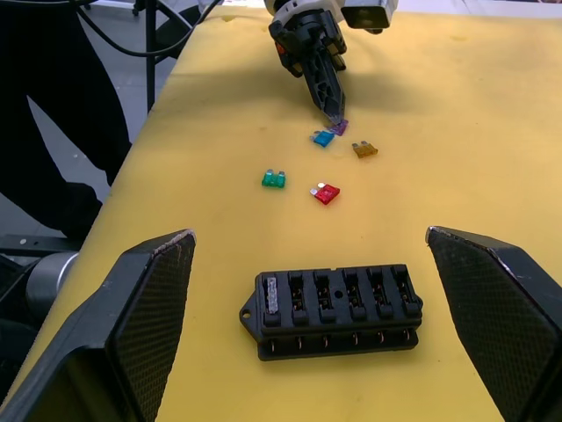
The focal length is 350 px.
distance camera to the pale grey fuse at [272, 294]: 189 millimetres
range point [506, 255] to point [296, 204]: 195 millimetres
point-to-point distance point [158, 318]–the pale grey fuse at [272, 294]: 121 millimetres
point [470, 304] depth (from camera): 82 millimetres
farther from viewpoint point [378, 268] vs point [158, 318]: point [378, 268]
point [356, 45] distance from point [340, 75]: 75 millimetres
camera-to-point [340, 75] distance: 373 millimetres
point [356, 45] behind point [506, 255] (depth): 344 millimetres
